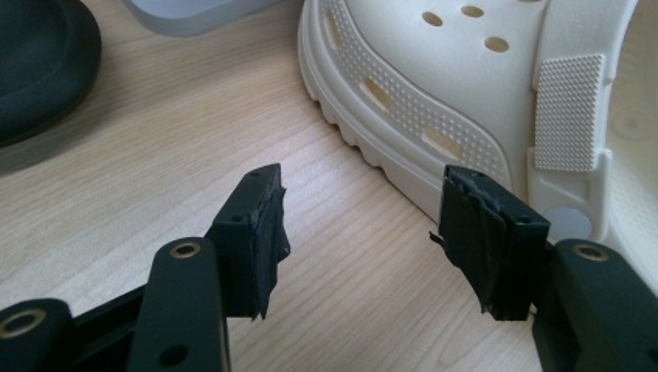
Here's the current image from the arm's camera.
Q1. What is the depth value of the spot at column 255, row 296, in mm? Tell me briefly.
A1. From the viewpoint of this photo, the spot at column 255, row 296 is 76 mm away.

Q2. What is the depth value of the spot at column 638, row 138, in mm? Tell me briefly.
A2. From the viewpoint of this photo, the spot at column 638, row 138 is 158 mm away.

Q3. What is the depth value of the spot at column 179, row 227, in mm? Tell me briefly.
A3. From the viewpoint of this photo, the spot at column 179, row 227 is 144 mm away.

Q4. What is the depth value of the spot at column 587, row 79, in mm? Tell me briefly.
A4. From the viewpoint of this photo, the spot at column 587, row 79 is 102 mm away.

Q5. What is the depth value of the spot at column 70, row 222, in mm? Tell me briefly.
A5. From the viewpoint of this photo, the spot at column 70, row 222 is 135 mm away.

